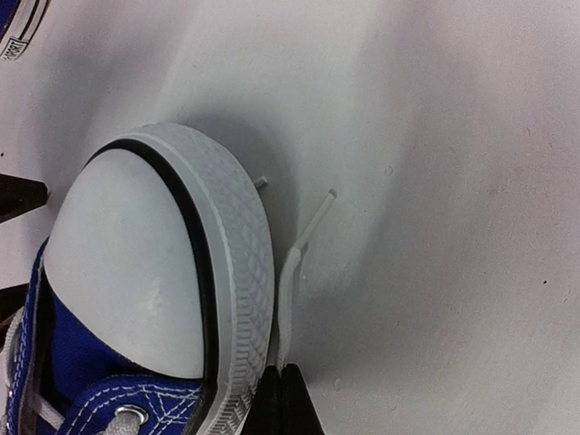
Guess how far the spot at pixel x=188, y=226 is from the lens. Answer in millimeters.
71

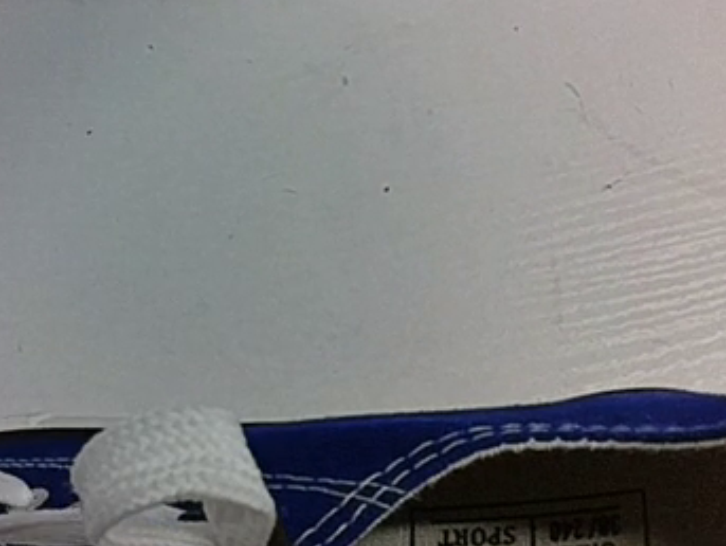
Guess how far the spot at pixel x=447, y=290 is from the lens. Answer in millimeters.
191

